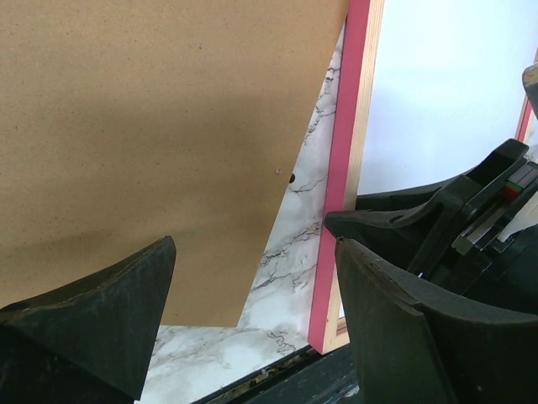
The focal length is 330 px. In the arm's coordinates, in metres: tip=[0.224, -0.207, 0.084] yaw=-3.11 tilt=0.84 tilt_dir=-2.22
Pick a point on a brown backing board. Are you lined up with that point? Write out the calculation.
Brown backing board: pixel (144, 126)
Where the gripper would land if it went straight down: (195, 212)
Offset right in the image: about -0.026 m
Offset up in the image: about 0.053 m
Image right, in the arm's axes = (cos(yaw), sin(yaw)) = (cos(-3.11), sin(-3.11)) = (-1.000, -0.032)
Image up, in the arm's axes = (-sin(yaw), cos(yaw)) = (0.032, -1.000)
Move = offset right * image right + offset up * image up = -0.026 * (-1.000, -0.032) + 0.053 * (0.032, -1.000) = (0.028, -0.052) m
Goal = tip + move = (0.224, -0.207) + (0.028, -0.052) = (0.252, -0.259) m
Length of the move = sqrt(0.028^2 + (-0.052)^2) = 0.059 m
Lined up (within 0.02 m)? 0.059 >= 0.02, so no
